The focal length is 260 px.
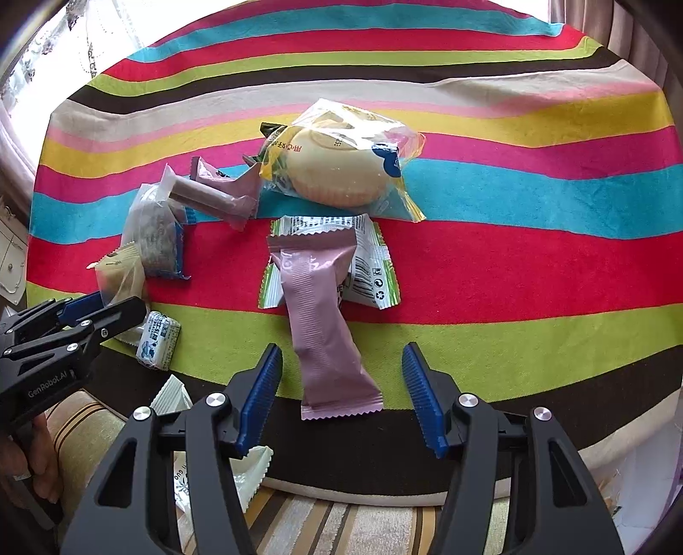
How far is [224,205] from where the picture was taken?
0.149 meters

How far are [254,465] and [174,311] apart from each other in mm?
110

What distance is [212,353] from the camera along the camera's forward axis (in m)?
0.133

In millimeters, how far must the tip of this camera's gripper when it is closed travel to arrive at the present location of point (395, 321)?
31

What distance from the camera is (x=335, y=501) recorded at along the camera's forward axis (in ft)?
0.314

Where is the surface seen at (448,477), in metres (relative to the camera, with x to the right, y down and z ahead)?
(0.050, 0.093, 0.094)

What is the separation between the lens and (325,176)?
0.446 feet

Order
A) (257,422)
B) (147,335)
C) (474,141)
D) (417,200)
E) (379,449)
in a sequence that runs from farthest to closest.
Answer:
(474,141) > (417,200) > (147,335) > (379,449) > (257,422)

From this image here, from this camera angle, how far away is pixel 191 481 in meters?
0.040

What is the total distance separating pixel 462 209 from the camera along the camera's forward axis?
0.160 m

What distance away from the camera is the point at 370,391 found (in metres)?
0.112

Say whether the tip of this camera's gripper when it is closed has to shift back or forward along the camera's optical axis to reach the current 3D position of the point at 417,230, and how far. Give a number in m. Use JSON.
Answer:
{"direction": "forward", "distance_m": 0.026}

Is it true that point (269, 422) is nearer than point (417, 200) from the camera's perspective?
Yes

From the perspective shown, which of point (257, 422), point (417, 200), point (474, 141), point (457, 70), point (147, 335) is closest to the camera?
point (257, 422)

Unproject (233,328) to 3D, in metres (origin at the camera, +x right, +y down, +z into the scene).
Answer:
(-0.062, 0.025, 0.138)

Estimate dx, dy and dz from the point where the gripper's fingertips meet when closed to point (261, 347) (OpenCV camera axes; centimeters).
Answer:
(-4.4, -0.3, 0.3)

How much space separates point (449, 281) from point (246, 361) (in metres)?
0.119

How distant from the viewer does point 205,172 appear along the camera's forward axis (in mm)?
169

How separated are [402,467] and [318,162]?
161 mm

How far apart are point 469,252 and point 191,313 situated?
17.6 cm

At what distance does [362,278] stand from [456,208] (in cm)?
9.2

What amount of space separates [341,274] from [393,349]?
0.048 metres

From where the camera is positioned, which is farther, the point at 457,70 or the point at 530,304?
the point at 457,70

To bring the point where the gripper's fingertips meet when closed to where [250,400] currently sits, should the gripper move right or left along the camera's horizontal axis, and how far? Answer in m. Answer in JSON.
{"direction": "left", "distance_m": 0.031}

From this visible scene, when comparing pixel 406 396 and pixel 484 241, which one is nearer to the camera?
pixel 406 396

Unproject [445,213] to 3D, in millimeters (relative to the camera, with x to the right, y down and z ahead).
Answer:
(67, -46, 159)

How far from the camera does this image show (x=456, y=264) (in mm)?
143
